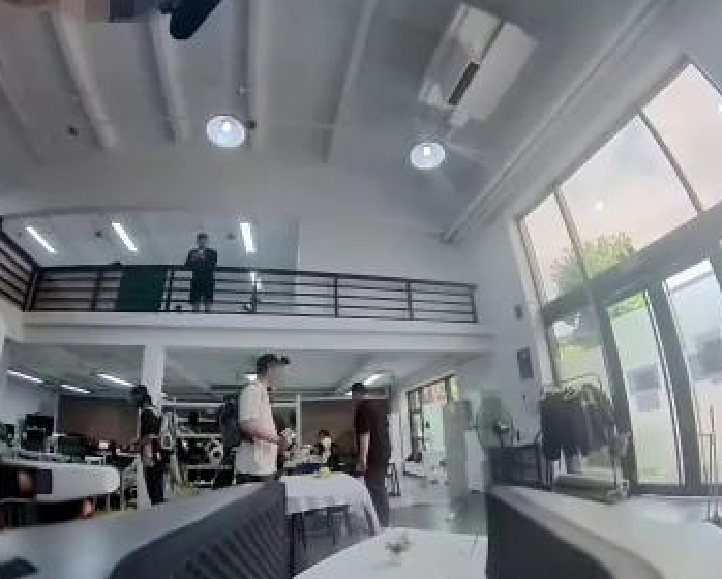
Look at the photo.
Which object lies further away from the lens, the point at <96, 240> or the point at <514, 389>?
the point at <96, 240>

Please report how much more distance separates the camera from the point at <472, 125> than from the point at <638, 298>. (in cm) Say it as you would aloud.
two hundred four centimetres

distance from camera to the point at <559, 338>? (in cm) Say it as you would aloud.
four hundred eleven centimetres

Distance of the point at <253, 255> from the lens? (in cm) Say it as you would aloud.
seven hundred eighty-one centimetres

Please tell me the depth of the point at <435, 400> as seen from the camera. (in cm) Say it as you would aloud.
seven hundred thirty-nine centimetres

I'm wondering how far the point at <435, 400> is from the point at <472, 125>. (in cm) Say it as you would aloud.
six hundred fifteen centimetres

